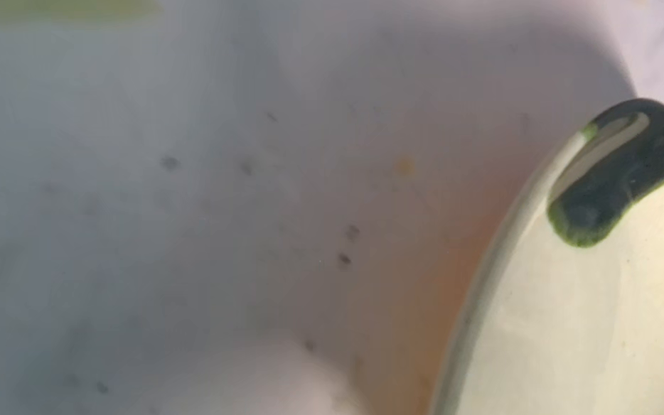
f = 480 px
Operator: Camera distance of pixel (180, 268)?
Robot: 97 millimeters
Operator: Report the point-to-point distance between pixel (375, 240) and pixel (45, 214).
Robot: 63 millimeters
Operator: Which is the more distant of pixel (347, 235) and pixel (625, 232)?
Robot: Pixel (625, 232)
Operator: What is the depth value of pixel (203, 173)?
Robot: 97 millimeters
Operator: Which has the larger depth value, pixel (367, 149) or pixel (45, 214)?
Robot: Pixel (367, 149)
